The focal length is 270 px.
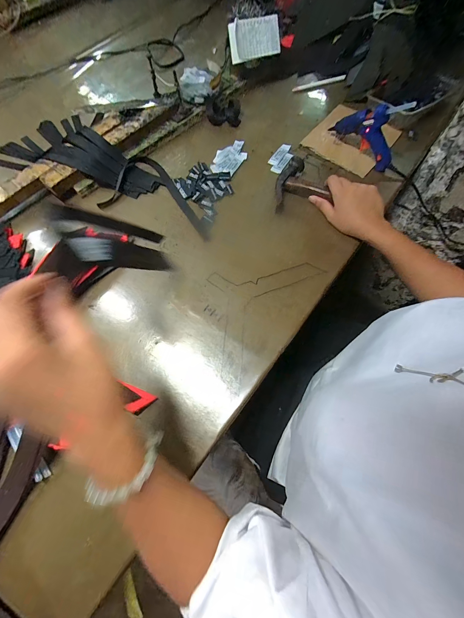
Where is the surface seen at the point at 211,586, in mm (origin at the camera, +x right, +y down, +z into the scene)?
(-17, 225, 215)

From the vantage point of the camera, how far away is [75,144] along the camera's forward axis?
1.634 ft

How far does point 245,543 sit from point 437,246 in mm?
683

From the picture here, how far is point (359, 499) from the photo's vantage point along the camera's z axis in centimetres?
18.0

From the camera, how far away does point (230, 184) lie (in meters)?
0.524

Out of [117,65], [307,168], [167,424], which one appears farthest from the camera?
[117,65]

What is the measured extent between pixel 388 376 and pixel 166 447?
0.273m

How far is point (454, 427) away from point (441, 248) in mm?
580

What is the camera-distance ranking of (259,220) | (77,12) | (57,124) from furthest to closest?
(77,12)
(57,124)
(259,220)

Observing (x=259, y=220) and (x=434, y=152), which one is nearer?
(x=259, y=220)

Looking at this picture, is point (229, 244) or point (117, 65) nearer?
point (229, 244)

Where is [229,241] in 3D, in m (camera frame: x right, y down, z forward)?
(-0.004, -0.123, 0.480)

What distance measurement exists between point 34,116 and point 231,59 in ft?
1.525

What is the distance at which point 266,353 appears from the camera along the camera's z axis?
0.394 metres

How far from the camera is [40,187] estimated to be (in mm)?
491

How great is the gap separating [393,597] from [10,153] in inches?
34.06

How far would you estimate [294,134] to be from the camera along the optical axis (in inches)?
23.77

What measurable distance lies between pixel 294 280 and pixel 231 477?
713 millimetres

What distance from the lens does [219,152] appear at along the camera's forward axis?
1.827 feet

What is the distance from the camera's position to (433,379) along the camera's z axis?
0.687ft

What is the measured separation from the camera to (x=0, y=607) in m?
0.283

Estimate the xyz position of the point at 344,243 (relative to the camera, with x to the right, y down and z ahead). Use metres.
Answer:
(0.197, -0.115, 0.467)
